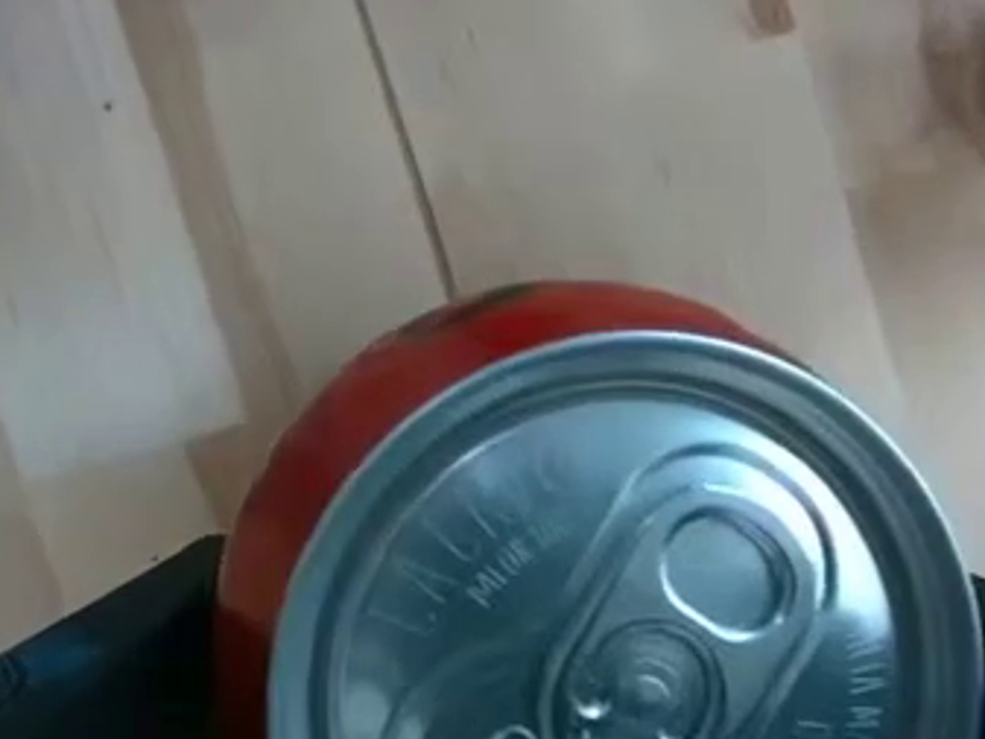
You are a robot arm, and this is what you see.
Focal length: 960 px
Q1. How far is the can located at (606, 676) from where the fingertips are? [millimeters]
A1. around 34 millimeters

